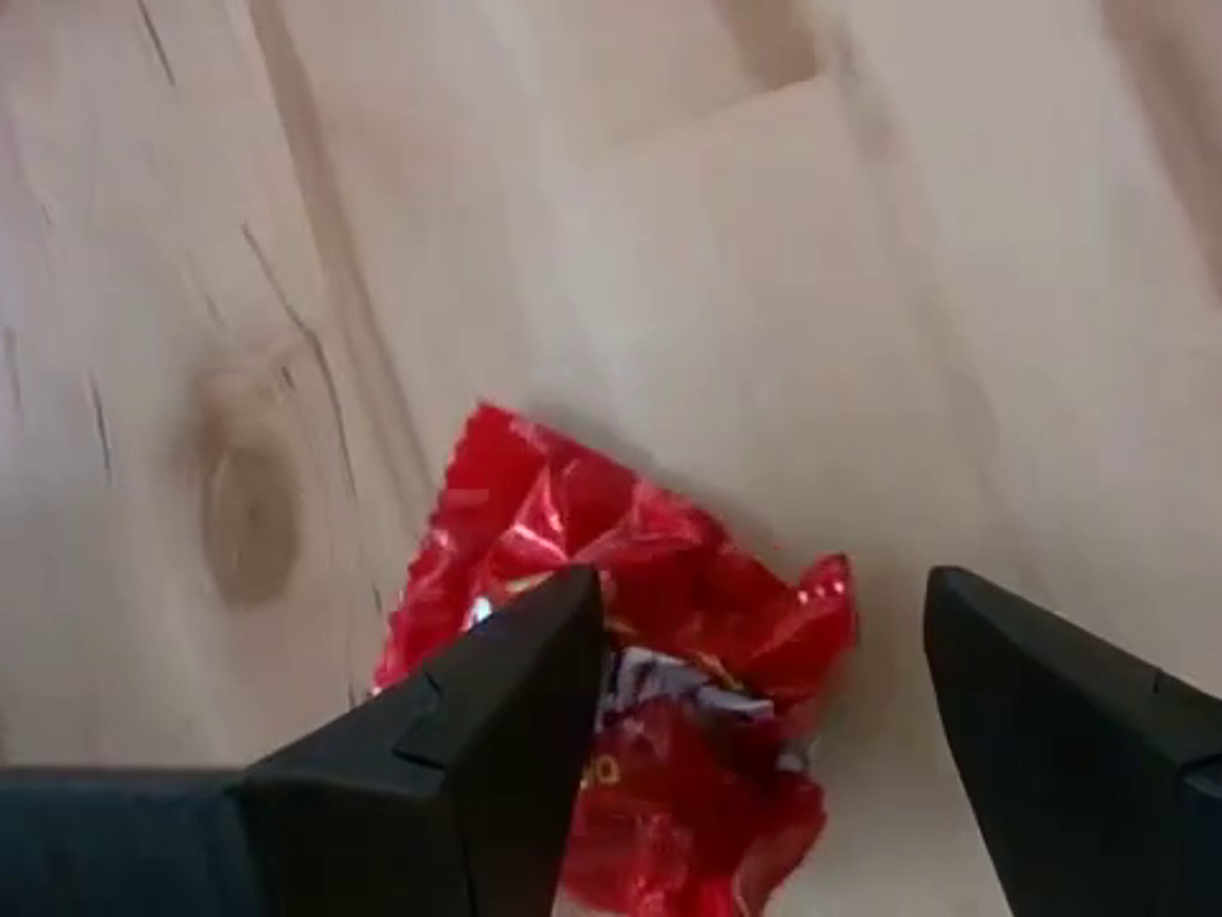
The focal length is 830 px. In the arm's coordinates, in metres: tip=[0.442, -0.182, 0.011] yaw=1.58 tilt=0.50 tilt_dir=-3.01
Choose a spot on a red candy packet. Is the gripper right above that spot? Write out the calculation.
Red candy packet: at (701, 801)
Where the gripper would land: (773, 609)
Gap right in the image ~ -0.009 m
Gap up in the image ~ -0.024 m
Image right, in the arm's axes = (cos(yaw), sin(yaw)) = (cos(1.58), sin(1.58)) = (-0.009, 1.000)
Image up, in the arm's axes = (-sin(yaw), cos(yaw)) = (-1.000, -0.009)
Move = gap right * image right + gap up * image up = -0.009 * (-0.009, 1.000) + (-0.024) * (-1.000, -0.009) = (0.024, -0.009) m
Target = tip + move = (0.442, -0.182) + (0.024, -0.009) = (0.466, -0.191) m
Length of the move = sqrt(0.024**2 + (-0.009)**2) = 0.026 m
Lined up (within 0.02 m)? 0.026 >= 0.02, so no
